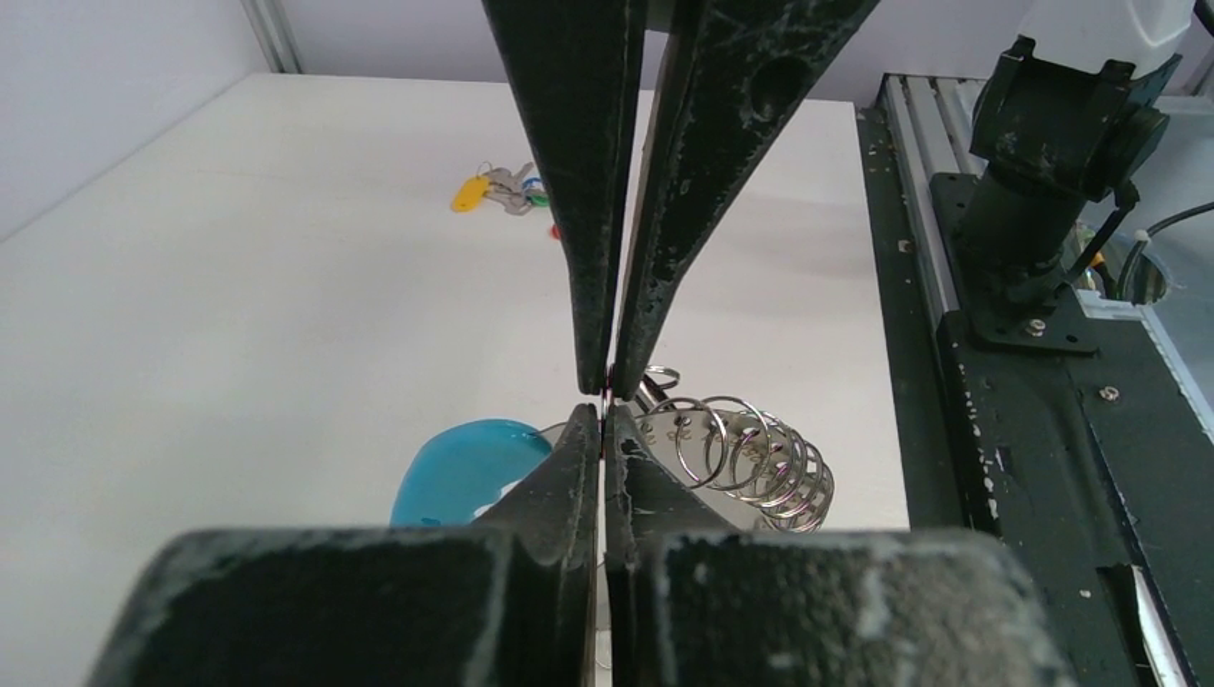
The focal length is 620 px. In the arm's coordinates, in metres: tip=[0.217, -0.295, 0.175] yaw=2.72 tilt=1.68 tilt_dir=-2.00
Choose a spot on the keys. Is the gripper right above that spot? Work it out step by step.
Keys: at (496, 188)
Spot straight below the gripper: (603, 420)
Offset right in the picture ≈ -0.105 m
Offset up in the picture ≈ 0.388 m
Picture right, in the arm's axes = (cos(yaw), sin(yaw)) = (cos(2.72), sin(2.72)) = (-0.912, 0.409)
Picture up, in the arm's axes = (-sin(yaw), cos(yaw)) = (-0.409, -0.912)
Move = offset right · picture right + offset up · picture up = -0.105 · (-0.912, 0.409) + 0.388 · (-0.409, -0.912) = (-0.063, -0.397) m
New position = tip + move = (0.217, -0.295) + (-0.063, -0.397) = (0.154, -0.692) m
Distance to move = √((-0.063)² + (-0.397)²) = 0.402 m
Lined up (within 0.02 m)? 0.402 ≥ 0.02, so no
